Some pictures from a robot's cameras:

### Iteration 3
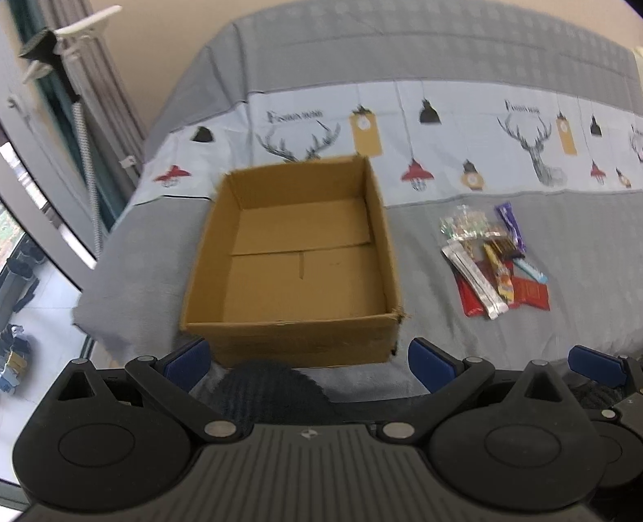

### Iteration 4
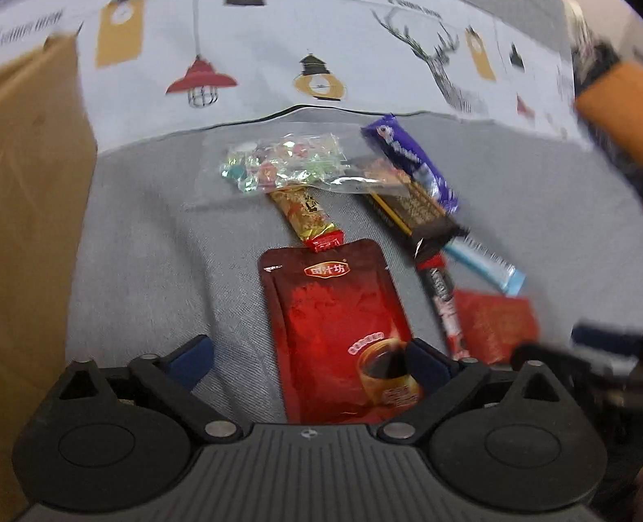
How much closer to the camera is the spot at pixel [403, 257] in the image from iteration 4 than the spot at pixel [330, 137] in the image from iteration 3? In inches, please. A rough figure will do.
18
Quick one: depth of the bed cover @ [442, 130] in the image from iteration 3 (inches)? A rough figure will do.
25
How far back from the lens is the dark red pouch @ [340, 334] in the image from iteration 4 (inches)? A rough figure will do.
6
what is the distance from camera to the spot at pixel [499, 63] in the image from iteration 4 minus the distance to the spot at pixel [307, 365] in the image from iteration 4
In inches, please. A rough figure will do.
12
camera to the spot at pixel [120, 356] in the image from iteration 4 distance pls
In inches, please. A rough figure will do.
5
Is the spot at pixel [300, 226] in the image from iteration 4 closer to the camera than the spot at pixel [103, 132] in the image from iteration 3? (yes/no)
yes
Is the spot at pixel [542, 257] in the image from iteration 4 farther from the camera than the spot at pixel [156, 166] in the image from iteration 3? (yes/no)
no
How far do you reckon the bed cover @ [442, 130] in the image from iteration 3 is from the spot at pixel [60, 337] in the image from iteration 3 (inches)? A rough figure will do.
68
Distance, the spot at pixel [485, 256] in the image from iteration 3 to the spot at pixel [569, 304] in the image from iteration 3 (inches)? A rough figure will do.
8
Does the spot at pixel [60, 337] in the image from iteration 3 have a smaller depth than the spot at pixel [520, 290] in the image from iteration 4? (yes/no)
no
